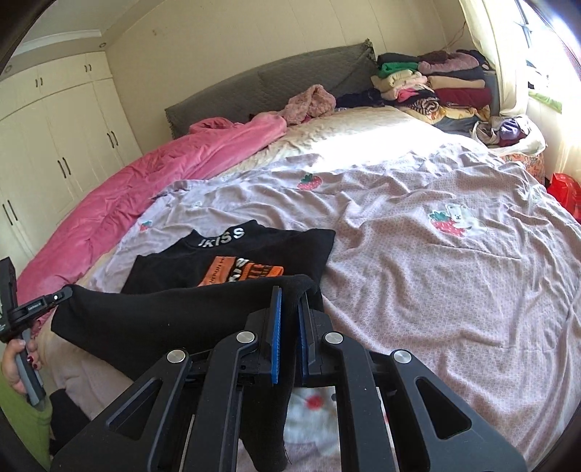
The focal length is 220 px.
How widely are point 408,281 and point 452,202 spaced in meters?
0.188

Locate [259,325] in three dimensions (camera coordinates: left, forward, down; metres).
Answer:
(0.012, 0.087, 0.036)

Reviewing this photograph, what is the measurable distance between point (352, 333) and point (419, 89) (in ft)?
5.516

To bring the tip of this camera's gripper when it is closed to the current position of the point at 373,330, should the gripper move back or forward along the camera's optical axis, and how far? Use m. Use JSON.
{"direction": "forward", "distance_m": 0.054}

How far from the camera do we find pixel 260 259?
0.303 m

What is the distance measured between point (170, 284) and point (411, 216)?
1.206 ft

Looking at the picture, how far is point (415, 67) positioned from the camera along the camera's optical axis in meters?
1.076

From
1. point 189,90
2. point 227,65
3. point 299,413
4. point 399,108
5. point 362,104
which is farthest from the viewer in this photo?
point 189,90

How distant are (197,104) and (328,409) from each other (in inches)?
96.83

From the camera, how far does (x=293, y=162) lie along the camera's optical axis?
0.606 meters

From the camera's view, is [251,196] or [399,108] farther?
[399,108]

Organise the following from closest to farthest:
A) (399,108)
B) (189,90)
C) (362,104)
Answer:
(399,108) → (362,104) → (189,90)

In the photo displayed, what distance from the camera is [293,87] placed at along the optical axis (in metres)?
1.654

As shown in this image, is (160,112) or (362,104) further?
(160,112)

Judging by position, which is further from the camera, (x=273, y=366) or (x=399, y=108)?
(x=399, y=108)

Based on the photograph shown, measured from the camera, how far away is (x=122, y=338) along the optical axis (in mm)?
145

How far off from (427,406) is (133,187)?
1120mm

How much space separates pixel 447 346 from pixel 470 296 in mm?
62

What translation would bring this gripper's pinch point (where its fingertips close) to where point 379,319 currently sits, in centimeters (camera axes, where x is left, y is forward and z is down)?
(-8.5, 6.0, 4.0)

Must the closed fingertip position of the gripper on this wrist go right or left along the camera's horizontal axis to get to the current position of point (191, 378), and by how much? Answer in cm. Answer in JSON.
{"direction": "left", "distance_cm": 3.4}

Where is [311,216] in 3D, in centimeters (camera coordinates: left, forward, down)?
(-3.7, 37.3, -3.6)

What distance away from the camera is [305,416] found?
0.461 feet

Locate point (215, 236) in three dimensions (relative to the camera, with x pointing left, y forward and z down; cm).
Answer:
(14.4, 42.2, -0.4)

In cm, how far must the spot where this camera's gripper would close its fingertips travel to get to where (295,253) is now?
15.4

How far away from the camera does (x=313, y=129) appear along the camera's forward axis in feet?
3.710

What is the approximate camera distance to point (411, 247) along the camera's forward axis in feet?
0.805

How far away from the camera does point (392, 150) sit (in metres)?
0.521
